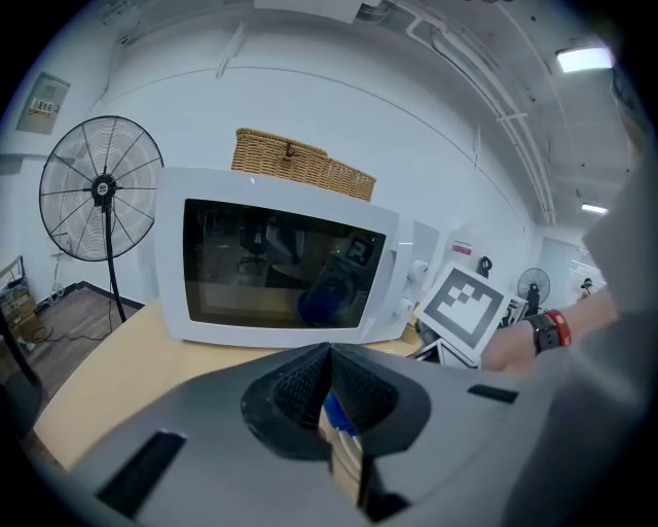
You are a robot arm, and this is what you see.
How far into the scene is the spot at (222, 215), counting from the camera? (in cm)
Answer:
15.3
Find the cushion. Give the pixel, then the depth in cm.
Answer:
cushion not visible
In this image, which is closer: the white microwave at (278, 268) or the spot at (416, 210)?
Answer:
white microwave at (278, 268)
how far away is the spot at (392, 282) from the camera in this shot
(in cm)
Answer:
22.4
